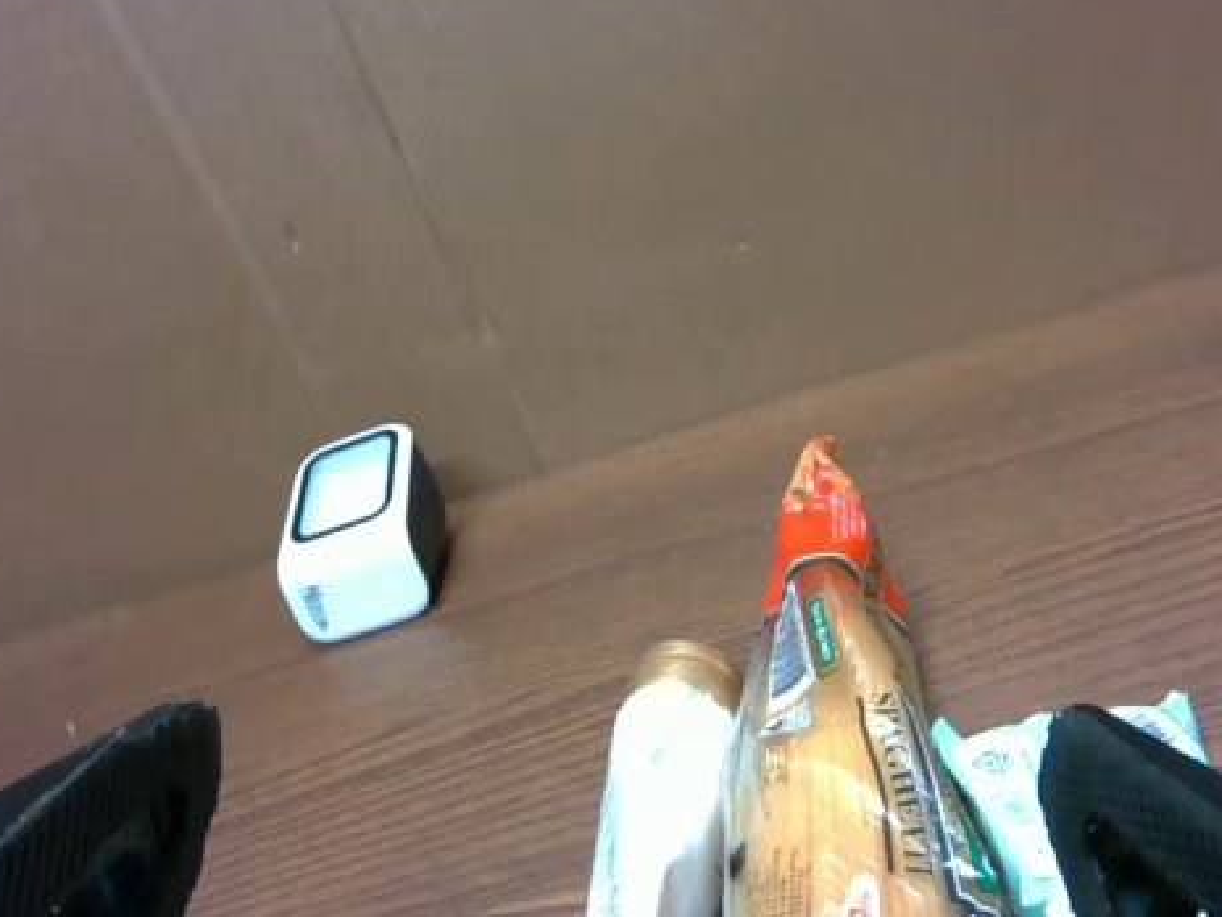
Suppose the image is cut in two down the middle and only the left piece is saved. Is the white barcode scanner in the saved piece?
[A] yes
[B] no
[A]
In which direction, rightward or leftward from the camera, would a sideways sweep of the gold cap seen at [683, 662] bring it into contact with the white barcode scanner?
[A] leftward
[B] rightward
[A]
